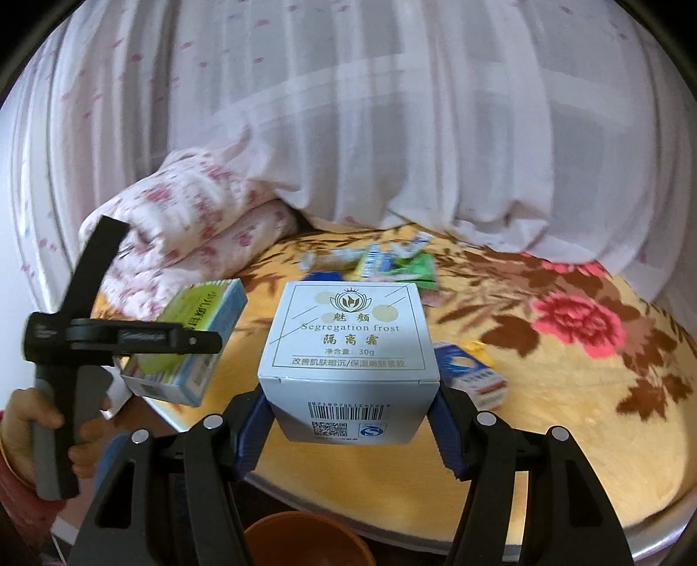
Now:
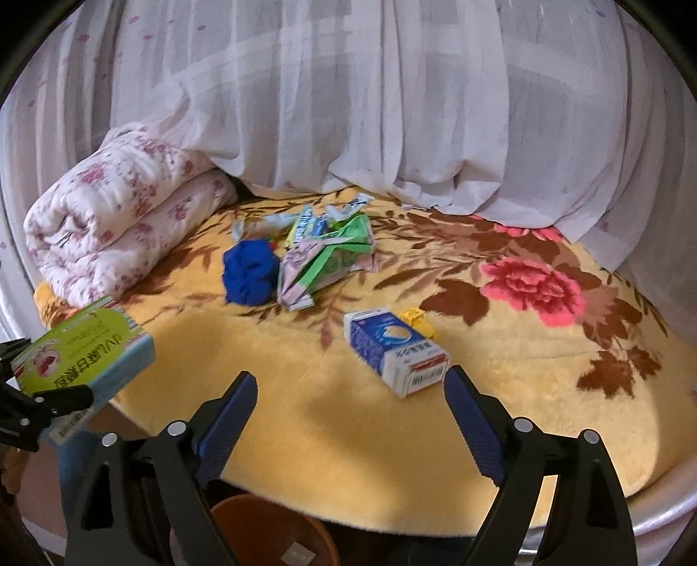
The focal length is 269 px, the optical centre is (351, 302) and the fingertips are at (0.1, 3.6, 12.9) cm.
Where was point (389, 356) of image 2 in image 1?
[457, 382]
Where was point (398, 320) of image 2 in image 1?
[463, 351]
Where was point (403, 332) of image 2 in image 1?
[468, 362]
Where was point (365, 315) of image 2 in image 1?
[433, 346]
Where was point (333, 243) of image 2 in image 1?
[402, 279]
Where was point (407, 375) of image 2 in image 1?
[474, 398]
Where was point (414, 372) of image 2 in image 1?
[480, 396]
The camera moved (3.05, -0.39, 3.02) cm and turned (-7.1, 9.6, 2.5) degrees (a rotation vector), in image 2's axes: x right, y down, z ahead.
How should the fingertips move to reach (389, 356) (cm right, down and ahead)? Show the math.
In image 1: (457, 382)
Lens distortion: too large to triangulate
Estimated depth ≈ 22.3 cm
Right of the camera ≈ 3.3 cm
Down from the camera ≈ 4.6 cm
From the fingertips = (right, down, depth) − fingertips = (3.3, 4.6, 22.3) − (0.1, 3.6, 12.9) = (3.2, 1.0, 9.4) cm
Between the fingers? no
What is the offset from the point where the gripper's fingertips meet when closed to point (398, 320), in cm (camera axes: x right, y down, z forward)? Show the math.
In image 1: (463, 351)
Lens distortion: too large to triangulate
Estimated depth ≈ 28.0 cm
Right of the camera = (x − centre x) × depth ÷ focal length = (398 − 351) × 28.0 ÷ 269 = 4.9 cm
Down from the camera = (y − centre y) × depth ÷ focal length = (320 − 302) × 28.0 ÷ 269 = 1.9 cm
From the fingertips = (right, down, depth) − fingertips = (4.9, 1.9, 28.0) − (0.1, 3.6, 12.9) = (4.8, -1.7, 15.1) cm
Between the fingers? no
